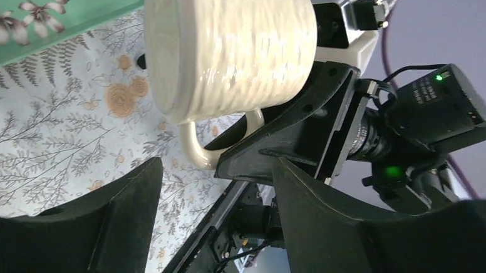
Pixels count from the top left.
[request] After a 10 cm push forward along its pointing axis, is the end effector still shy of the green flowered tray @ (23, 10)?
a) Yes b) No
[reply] a)
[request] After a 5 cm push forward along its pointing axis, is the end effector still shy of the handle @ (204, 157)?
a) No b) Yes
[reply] a)
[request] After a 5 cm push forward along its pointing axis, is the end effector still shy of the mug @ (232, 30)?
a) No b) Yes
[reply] a)
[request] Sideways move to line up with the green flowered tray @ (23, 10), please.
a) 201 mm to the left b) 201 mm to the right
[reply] a)
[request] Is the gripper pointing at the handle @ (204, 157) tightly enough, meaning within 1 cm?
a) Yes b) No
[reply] b)
